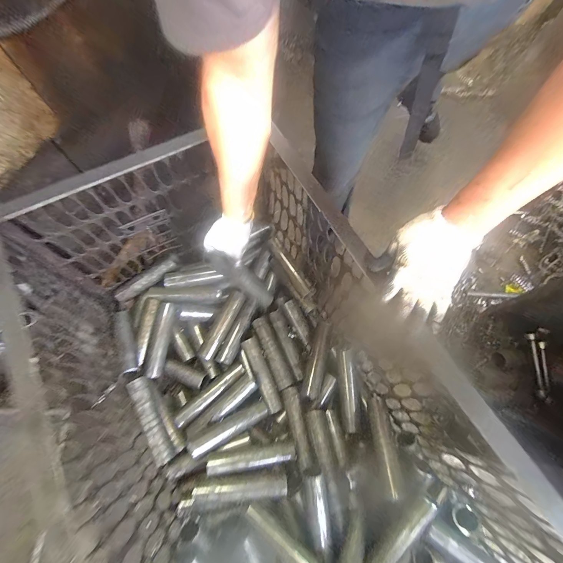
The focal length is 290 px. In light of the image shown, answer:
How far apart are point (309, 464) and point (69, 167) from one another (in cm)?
79.5

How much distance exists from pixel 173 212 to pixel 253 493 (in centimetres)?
60.5

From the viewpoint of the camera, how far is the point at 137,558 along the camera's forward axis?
1.376 ft

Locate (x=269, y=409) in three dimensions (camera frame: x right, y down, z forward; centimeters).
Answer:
(-2.8, 30.2, 69.8)

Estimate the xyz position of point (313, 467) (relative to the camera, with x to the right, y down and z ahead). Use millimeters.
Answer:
(65, 382, 605)

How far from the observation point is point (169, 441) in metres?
0.634

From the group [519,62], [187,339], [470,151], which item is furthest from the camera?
[519,62]

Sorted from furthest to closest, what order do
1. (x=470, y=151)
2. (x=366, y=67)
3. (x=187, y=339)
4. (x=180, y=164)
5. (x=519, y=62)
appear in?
(x=519, y=62) → (x=470, y=151) → (x=187, y=339) → (x=180, y=164) → (x=366, y=67)

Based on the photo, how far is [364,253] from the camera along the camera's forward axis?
446 mm

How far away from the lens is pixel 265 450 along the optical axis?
62.2cm

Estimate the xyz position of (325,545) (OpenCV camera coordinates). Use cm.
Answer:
(8.3, 49.7, 55.5)

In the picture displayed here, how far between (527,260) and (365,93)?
96.3 cm

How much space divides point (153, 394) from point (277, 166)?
559 mm

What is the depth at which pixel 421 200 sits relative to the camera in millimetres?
1238

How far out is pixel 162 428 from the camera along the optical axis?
24.69 inches

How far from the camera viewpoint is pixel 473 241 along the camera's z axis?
372 millimetres

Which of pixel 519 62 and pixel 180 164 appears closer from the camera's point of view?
pixel 180 164

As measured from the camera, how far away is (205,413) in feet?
2.212

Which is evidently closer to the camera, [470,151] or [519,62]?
[470,151]

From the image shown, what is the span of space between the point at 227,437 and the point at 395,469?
0.345m

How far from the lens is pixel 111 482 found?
45.5cm

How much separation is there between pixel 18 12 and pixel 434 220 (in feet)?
2.189

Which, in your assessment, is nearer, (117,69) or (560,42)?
(117,69)
